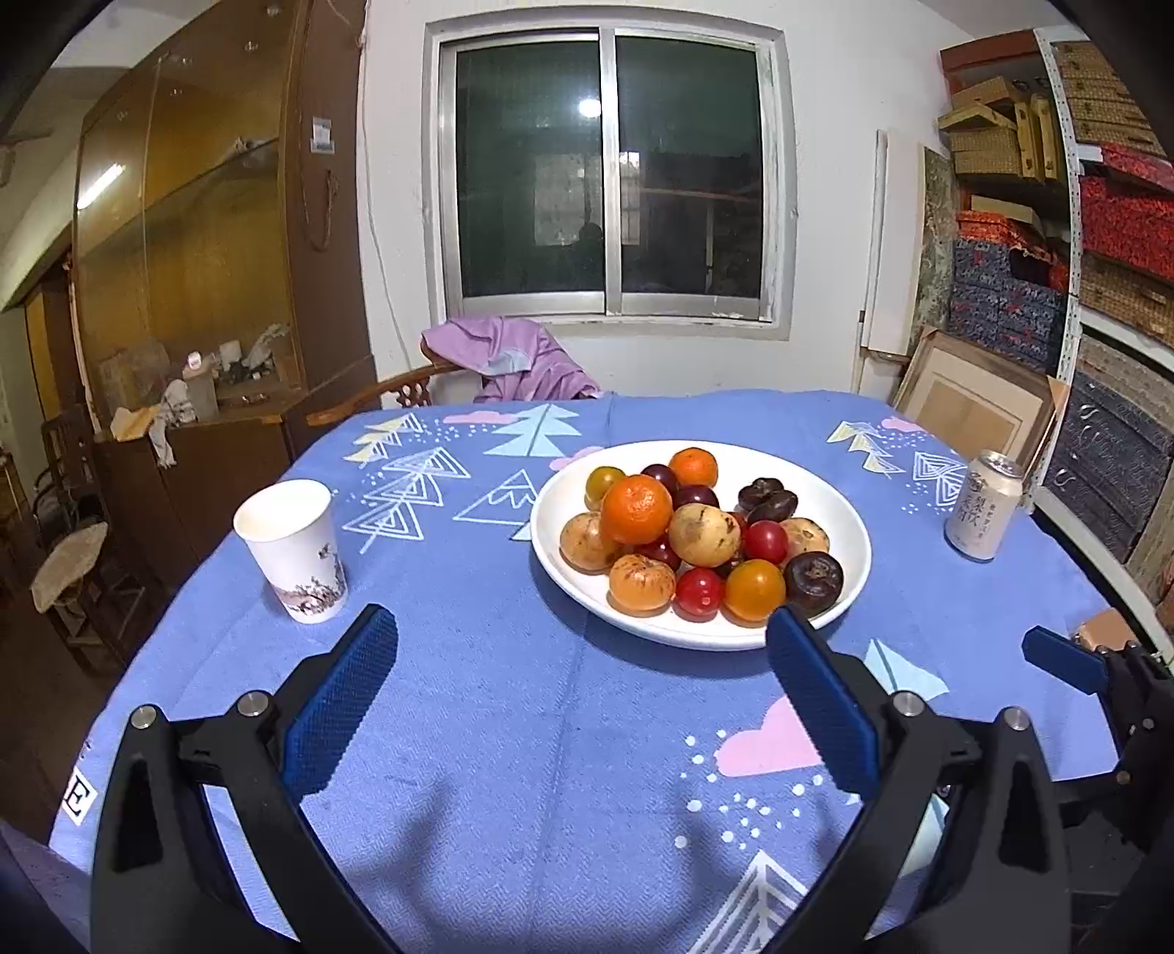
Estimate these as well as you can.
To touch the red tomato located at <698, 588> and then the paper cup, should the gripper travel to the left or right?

left

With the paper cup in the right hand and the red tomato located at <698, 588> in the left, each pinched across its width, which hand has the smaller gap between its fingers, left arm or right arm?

left arm

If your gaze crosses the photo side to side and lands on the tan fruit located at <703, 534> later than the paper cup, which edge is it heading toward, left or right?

right

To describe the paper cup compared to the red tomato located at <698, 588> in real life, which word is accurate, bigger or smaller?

bigger

